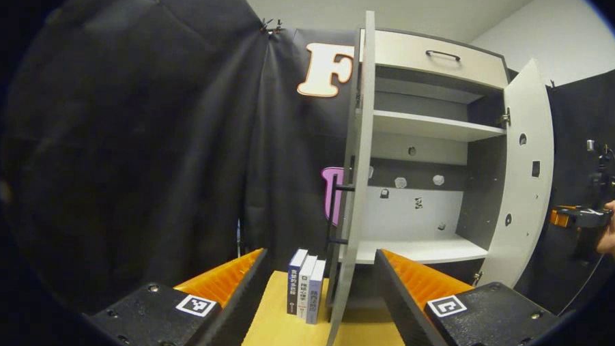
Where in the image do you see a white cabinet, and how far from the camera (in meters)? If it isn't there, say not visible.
(x=435, y=127), 0.56 m
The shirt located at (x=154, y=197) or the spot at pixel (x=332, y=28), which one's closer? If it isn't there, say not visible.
not visible
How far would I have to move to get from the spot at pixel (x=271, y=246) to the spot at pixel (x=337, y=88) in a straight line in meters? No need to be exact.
I get 0.84 m.
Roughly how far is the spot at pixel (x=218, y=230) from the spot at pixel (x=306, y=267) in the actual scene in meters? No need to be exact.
My estimate is 0.34 m.
